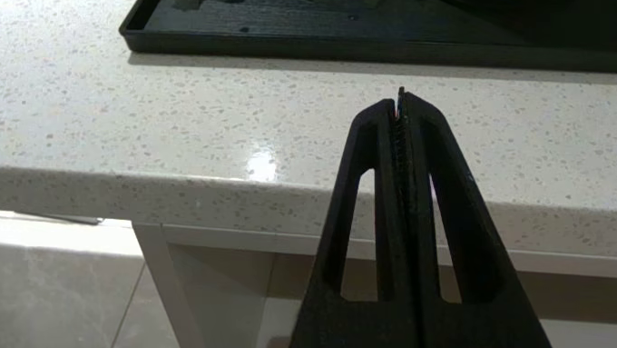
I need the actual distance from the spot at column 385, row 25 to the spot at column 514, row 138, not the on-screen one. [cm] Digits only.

13.2

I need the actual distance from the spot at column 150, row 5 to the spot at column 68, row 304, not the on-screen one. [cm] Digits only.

97.6

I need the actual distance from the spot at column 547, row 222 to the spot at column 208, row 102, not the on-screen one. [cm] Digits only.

19.9

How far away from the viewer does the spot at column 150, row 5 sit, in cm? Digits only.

40.6

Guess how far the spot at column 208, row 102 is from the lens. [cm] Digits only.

34.3

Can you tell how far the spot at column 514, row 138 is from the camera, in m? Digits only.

0.322

